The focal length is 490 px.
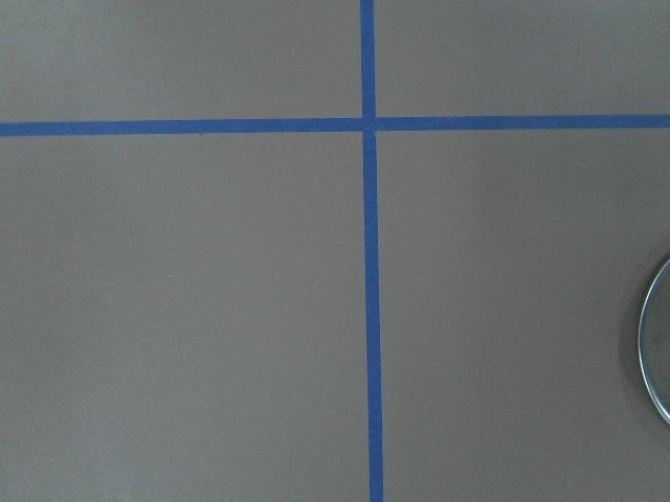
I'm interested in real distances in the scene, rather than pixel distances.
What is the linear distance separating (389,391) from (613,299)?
0.587 feet

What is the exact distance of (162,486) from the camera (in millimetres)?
352

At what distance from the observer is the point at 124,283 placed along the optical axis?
35.4cm

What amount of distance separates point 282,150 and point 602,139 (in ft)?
0.780

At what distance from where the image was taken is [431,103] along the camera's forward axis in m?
0.359

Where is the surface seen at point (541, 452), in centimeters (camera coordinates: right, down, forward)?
(15.2, 14.7, 35.6)

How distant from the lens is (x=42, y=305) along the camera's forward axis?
353mm

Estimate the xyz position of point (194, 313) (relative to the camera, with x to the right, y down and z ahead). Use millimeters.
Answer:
(-103, 44, 354)

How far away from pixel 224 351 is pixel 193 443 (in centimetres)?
7.0

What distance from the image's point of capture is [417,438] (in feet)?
1.166

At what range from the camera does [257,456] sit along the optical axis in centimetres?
35.3

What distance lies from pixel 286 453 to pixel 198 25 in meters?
0.320

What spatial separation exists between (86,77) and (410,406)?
33.9cm

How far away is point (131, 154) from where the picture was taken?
0.355 metres

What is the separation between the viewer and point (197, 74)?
0.357 meters

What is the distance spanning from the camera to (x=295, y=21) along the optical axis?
14.10 inches

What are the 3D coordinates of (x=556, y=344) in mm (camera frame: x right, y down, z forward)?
(163, 67, 358)

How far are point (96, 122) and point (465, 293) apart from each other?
0.298 meters
